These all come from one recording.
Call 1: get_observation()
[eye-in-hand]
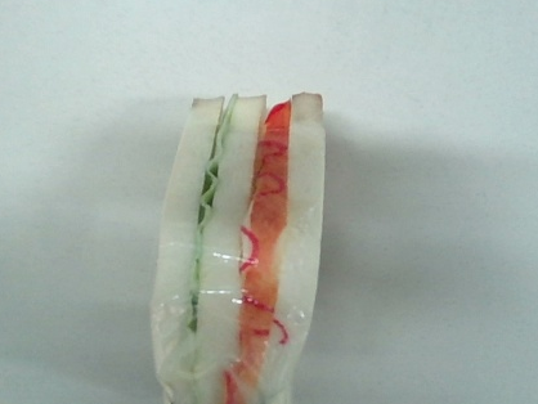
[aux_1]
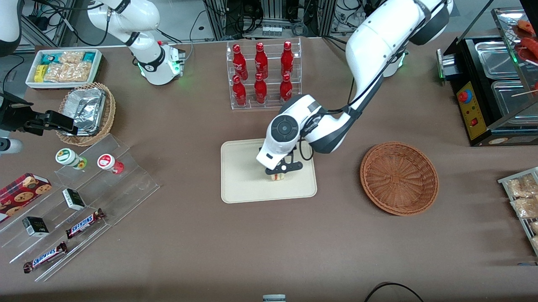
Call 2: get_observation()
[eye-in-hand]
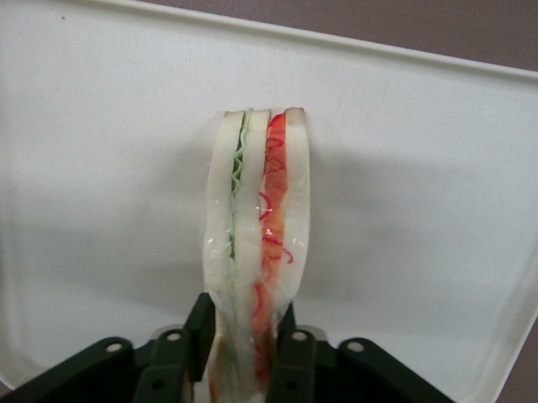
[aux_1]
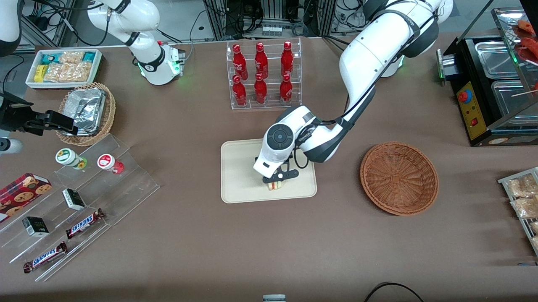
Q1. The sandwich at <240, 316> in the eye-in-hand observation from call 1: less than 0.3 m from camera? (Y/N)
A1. Y

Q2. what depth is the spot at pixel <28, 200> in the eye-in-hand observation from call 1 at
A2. 0.228 m

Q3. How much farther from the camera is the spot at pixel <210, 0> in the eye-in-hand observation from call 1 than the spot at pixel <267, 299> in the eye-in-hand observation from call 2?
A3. 0.074 m

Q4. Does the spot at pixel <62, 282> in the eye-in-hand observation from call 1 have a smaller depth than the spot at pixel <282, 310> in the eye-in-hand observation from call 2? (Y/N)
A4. N

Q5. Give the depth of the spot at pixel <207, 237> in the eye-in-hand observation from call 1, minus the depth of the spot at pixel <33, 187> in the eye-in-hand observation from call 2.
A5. -0.070 m

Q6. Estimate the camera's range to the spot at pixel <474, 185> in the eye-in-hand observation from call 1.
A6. 0.235 m

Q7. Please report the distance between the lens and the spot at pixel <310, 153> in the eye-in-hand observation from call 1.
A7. 0.147 m

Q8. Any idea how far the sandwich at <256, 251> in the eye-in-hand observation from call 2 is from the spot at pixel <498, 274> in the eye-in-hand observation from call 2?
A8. 0.195 m

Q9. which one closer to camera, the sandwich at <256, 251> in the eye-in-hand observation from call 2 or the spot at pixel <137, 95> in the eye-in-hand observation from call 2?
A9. the sandwich at <256, 251> in the eye-in-hand observation from call 2

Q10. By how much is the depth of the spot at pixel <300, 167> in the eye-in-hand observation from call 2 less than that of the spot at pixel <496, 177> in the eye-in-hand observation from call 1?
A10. 0.085 m

